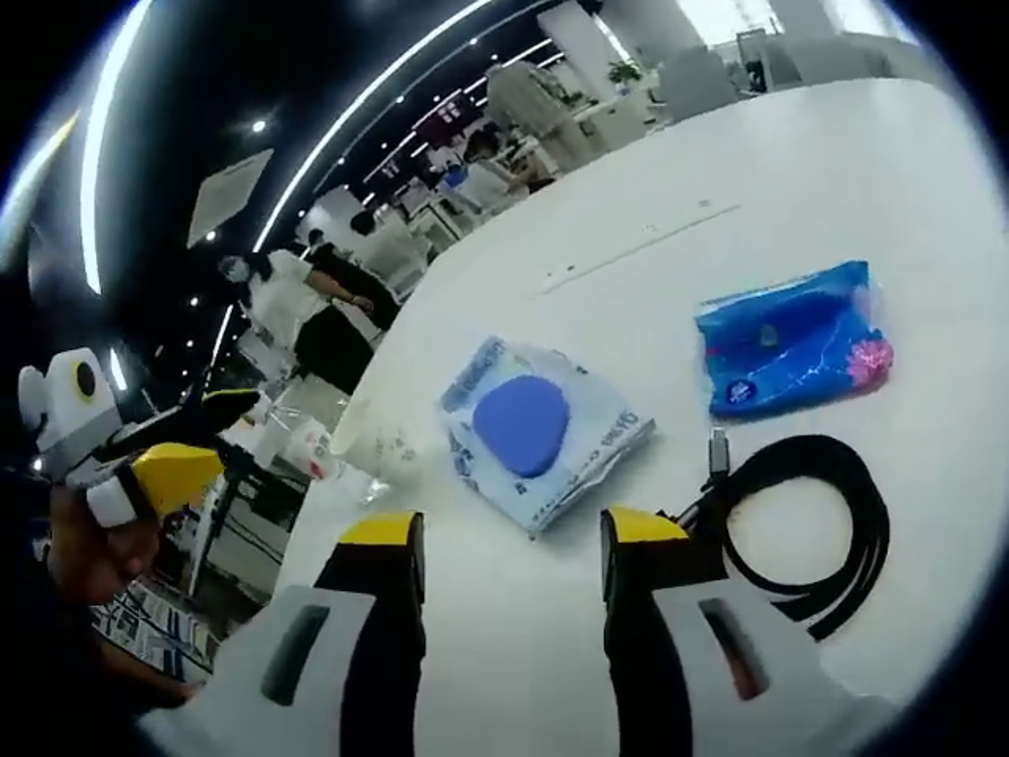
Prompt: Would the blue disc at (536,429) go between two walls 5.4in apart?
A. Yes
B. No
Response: A

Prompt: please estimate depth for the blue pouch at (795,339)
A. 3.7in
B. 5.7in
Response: B

